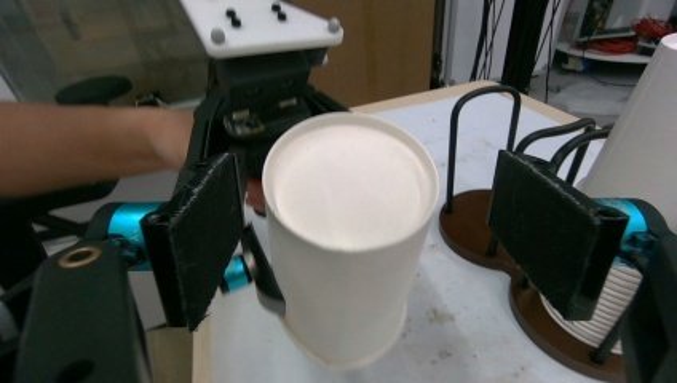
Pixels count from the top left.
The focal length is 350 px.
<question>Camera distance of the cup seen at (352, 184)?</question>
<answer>The depth is 123 mm.</answer>
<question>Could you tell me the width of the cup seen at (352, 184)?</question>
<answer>That'd be about 57 mm.</answer>
